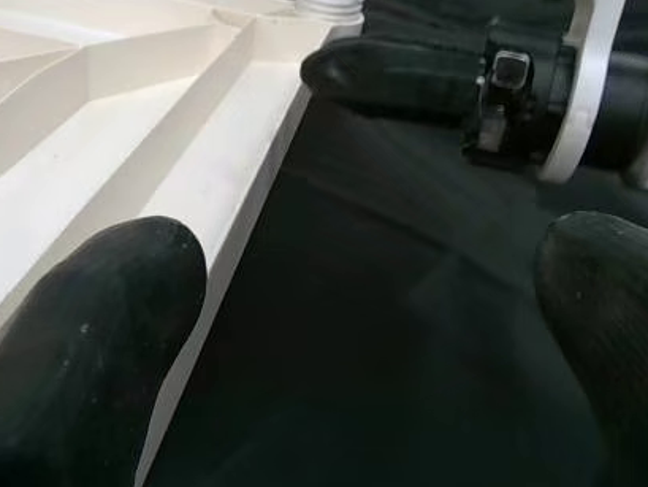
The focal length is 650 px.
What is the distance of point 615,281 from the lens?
0.08m

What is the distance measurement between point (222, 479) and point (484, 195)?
0.22 m

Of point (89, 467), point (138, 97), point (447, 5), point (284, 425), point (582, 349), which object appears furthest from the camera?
point (447, 5)

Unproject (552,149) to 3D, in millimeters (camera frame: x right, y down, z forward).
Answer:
(91, -37, 256)

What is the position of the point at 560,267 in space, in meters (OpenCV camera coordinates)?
(0.034, 0.003, 0.093)

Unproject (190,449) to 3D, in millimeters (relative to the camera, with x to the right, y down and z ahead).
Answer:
(-45, 69, 219)

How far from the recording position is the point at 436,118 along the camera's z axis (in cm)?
26.4

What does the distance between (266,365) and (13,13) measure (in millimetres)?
288

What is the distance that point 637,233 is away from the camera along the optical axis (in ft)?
0.28

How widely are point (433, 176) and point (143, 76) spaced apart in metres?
0.17

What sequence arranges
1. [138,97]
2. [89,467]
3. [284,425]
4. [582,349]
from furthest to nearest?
[138,97] > [284,425] > [582,349] > [89,467]

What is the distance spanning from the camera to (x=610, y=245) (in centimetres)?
8.4

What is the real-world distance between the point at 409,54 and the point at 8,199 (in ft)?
0.54

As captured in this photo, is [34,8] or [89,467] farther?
[34,8]

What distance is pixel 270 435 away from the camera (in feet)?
0.74

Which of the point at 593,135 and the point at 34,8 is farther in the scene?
the point at 34,8

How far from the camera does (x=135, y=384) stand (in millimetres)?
74

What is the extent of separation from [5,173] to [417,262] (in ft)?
0.60

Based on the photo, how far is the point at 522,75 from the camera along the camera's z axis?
9.46 inches

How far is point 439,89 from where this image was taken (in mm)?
255

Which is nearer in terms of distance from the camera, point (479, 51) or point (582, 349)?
point (582, 349)

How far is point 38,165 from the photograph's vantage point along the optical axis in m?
0.25

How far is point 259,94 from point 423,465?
19.4 cm
